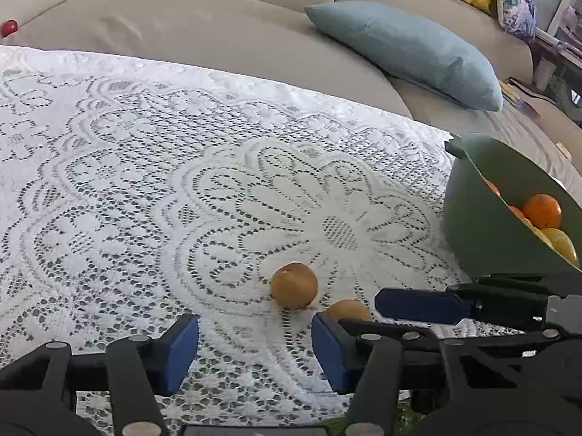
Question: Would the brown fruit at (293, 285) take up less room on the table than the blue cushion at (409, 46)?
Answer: yes

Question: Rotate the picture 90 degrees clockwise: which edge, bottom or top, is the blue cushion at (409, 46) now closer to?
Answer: bottom

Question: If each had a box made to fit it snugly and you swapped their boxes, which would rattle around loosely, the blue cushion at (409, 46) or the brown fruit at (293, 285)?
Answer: the brown fruit

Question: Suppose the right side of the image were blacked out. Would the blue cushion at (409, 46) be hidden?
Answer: yes

